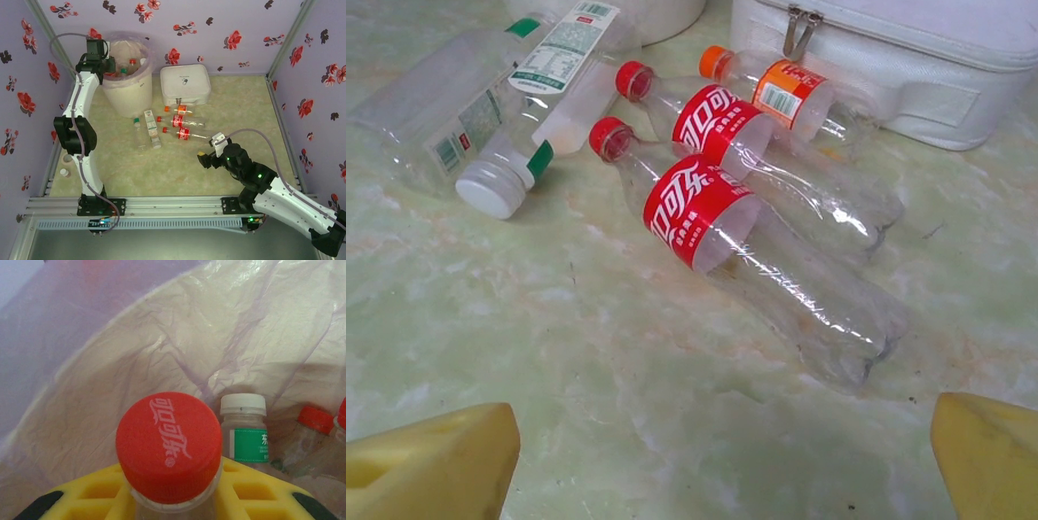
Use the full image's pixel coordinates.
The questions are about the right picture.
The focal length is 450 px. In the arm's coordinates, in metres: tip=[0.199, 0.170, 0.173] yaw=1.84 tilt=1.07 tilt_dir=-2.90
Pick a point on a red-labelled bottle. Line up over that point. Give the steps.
Red-labelled bottle: at (746, 245)
Spot straight below the gripper: (710, 508)
Error right in the picture ≈ 0.019 m
Error up in the picture ≈ 0.125 m
Picture right, in the arm's axes = (cos(yaw), sin(yaw)) = (cos(1.84), sin(1.84)) = (-0.266, 0.964)
Picture up, in the arm's axes = (-sin(yaw), cos(yaw)) = (-0.964, -0.266)
Move = error right × picture right + error up × picture up = 0.019 × (-0.266, 0.964) + 0.125 × (-0.964, -0.266) = (-0.126, -0.015) m
New position = tip + move = (0.199, 0.170) + (-0.126, -0.015) = (0.073, 0.155) m
Distance to move = √((-0.126)² + (-0.015)²) = 0.127 m
Already lined up (within 0.02 m)? 0.127 ≥ 0.02, so no
